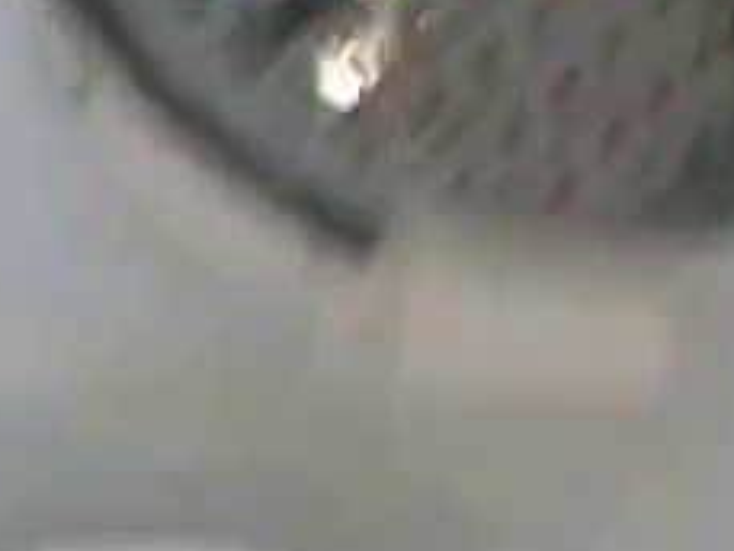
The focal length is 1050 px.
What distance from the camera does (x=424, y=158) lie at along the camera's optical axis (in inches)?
12.29

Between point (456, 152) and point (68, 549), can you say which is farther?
point (68, 549)

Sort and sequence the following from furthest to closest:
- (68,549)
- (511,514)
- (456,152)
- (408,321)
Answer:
(511,514) → (68,549) → (456,152) → (408,321)

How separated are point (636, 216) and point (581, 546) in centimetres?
24.5

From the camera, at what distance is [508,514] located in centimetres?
45.4

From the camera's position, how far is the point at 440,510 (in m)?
0.45

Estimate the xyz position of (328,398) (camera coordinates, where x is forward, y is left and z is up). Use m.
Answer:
(0.440, 0.015, -0.052)

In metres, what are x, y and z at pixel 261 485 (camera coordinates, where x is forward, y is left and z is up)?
(0.426, 0.042, -0.086)

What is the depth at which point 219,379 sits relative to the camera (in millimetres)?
429

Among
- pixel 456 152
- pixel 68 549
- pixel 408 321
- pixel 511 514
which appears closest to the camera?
pixel 408 321

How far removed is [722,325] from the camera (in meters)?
0.50

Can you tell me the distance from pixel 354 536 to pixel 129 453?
9.7 cm

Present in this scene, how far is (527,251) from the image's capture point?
25.3 centimetres

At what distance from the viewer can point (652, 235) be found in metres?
0.26

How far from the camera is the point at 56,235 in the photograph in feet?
1.38

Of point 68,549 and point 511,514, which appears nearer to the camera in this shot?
point 68,549

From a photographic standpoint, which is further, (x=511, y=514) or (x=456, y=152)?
(x=511, y=514)

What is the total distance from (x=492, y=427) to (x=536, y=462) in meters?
0.03

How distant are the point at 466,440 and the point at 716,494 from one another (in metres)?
0.13

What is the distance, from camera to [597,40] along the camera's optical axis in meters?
0.34

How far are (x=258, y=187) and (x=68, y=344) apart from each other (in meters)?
0.16

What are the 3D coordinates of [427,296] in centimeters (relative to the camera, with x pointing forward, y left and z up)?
(24.6, -1.5, -0.5)

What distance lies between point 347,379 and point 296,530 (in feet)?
0.22
